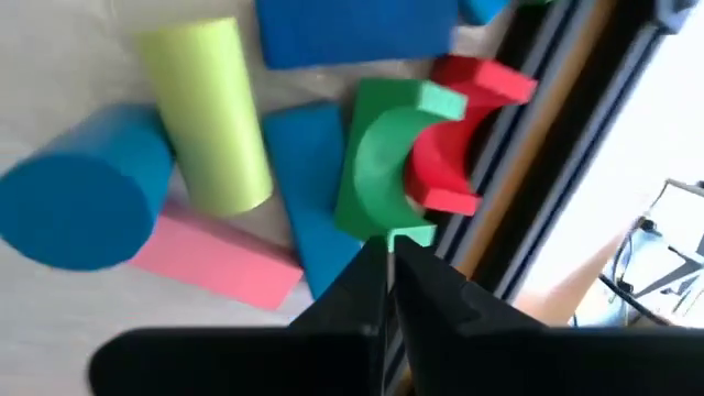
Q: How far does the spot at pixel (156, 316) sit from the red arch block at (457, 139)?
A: I'd say 15.7 centimetres.
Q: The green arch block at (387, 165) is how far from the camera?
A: It's about 14.7 centimetres away.
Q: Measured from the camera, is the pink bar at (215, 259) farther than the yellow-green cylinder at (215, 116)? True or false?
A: true
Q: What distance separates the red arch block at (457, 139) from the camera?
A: 16.2 centimetres from the camera.
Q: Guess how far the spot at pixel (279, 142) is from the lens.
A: I'd estimate 13.4 centimetres.
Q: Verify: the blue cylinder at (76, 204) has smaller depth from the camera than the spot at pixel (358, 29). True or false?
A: true
